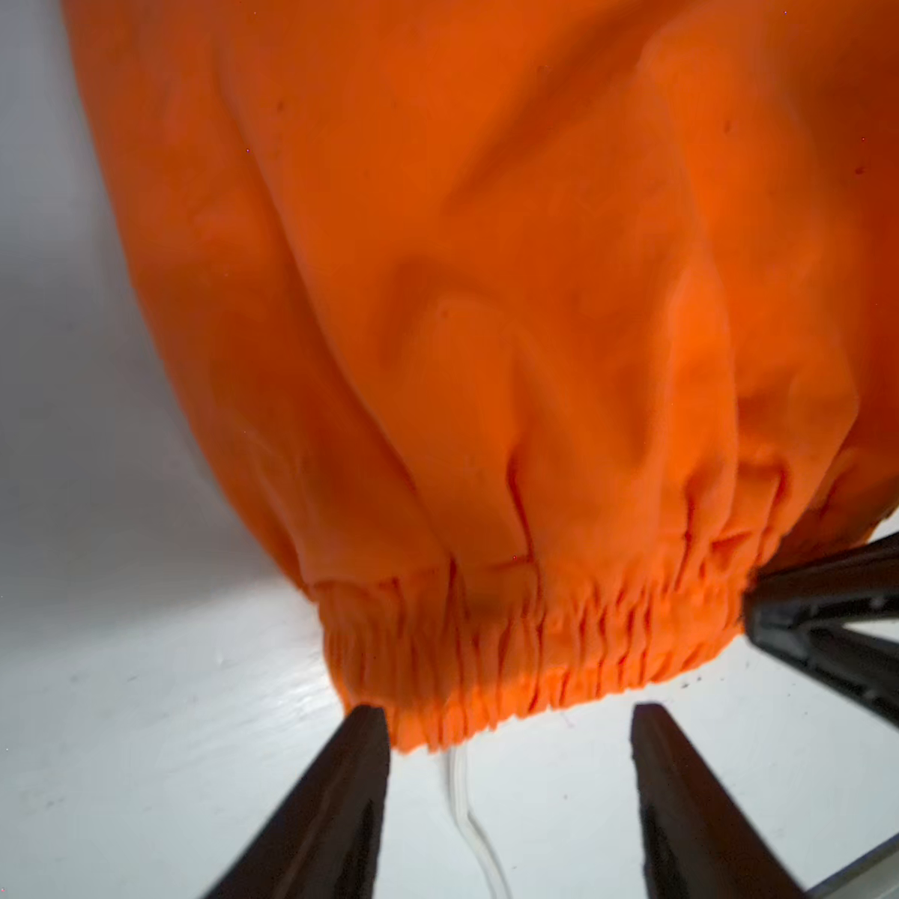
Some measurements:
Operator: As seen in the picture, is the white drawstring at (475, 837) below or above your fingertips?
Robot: Below
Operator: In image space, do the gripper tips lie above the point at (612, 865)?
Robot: Yes
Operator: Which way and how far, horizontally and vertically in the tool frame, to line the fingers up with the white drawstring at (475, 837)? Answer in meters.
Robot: Left by 0.014 meters; down by 0.101 meters
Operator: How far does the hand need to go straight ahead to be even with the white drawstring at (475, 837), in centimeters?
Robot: 3.3 centimeters
